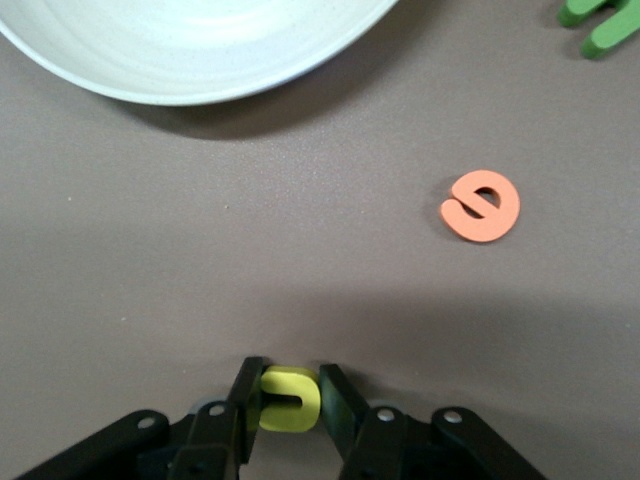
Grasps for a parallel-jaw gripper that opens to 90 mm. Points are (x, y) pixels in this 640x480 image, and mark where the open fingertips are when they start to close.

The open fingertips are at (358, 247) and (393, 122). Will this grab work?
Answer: No

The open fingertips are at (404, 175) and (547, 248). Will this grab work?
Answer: Yes

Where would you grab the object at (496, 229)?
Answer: [[460, 147], [495, 269]]

